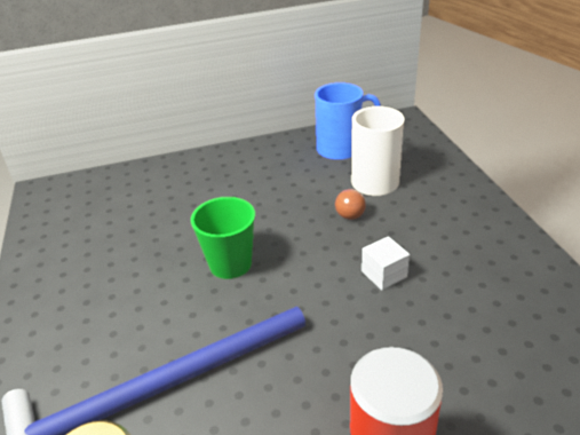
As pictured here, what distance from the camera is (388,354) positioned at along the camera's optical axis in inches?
19.37

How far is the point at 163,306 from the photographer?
2.300ft

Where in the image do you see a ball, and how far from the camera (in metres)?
(350, 204), 0.786 metres

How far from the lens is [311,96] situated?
1.036m

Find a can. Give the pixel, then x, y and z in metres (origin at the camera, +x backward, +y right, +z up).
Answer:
[394, 417], at (-0.446, 0.081, -0.155)

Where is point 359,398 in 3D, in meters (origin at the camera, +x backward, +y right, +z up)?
(-0.461, 0.056, -0.146)

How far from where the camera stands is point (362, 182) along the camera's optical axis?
85.4 centimetres

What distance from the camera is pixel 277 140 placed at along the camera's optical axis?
1002 millimetres

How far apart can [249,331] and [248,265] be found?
0.125 metres

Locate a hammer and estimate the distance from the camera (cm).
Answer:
(121, 397), 57.4 cm

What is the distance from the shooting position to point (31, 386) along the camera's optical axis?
2.026 feet

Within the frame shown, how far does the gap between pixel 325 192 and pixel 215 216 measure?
0.663 feet

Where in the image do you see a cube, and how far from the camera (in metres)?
[384,262], 0.683 metres

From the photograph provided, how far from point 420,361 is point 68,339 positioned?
415 mm

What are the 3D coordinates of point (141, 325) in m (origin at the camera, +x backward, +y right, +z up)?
(-0.678, -0.178, -0.129)

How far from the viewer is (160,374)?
0.591 metres

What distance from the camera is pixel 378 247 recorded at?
705 mm
